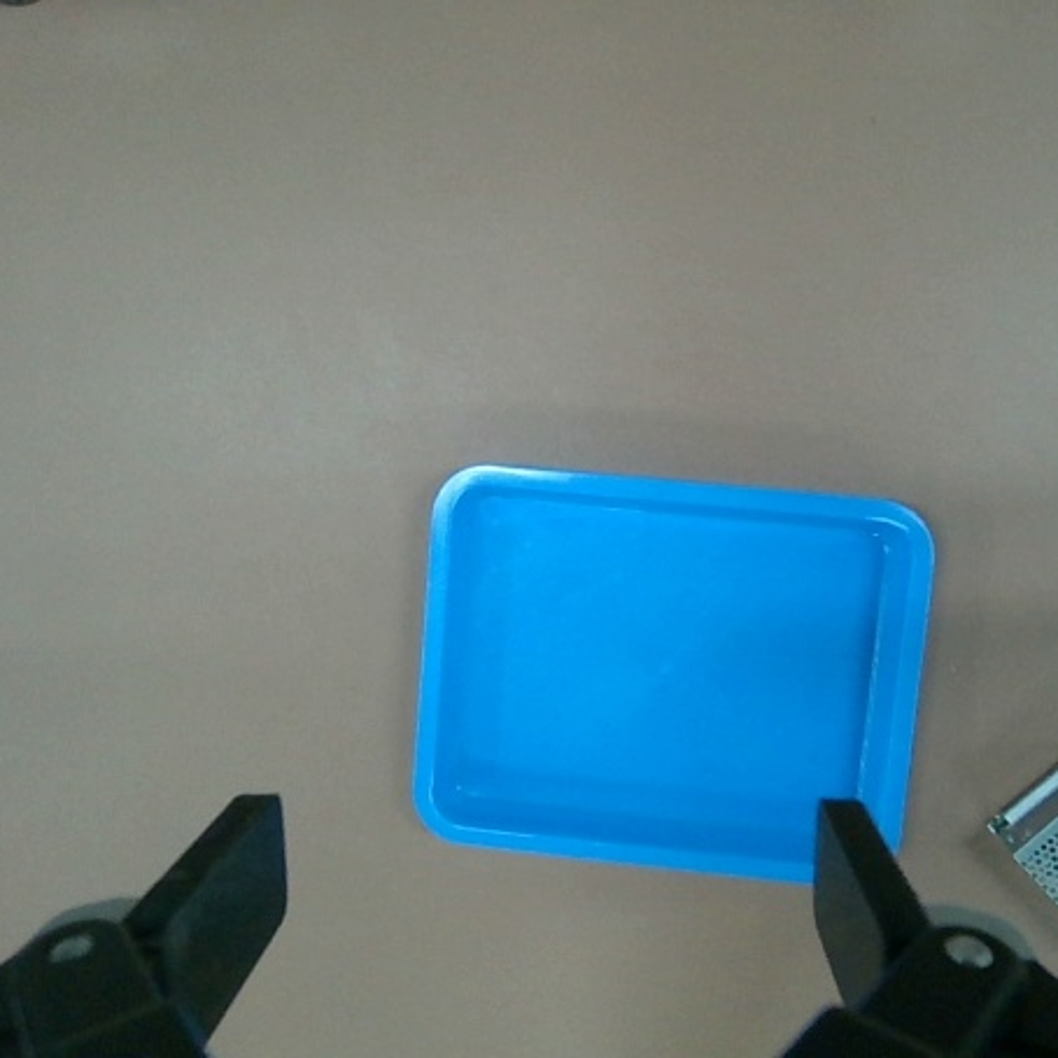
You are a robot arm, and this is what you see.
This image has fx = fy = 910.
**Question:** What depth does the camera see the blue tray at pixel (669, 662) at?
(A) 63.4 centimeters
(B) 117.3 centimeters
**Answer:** (A) 63.4 centimeters

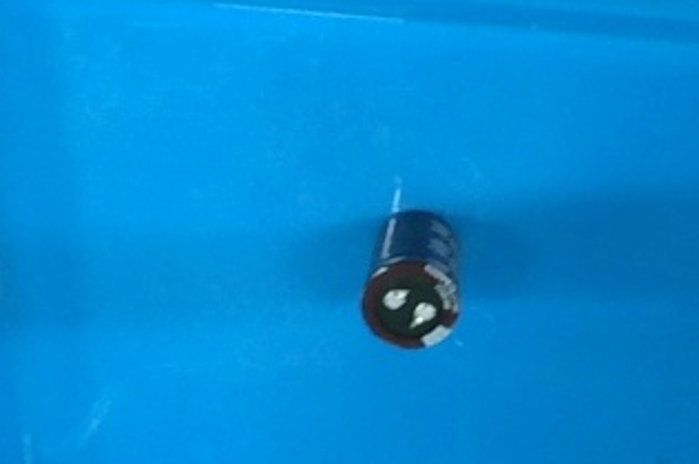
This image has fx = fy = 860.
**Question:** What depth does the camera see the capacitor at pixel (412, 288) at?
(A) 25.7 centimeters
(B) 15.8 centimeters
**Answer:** (A) 25.7 centimeters

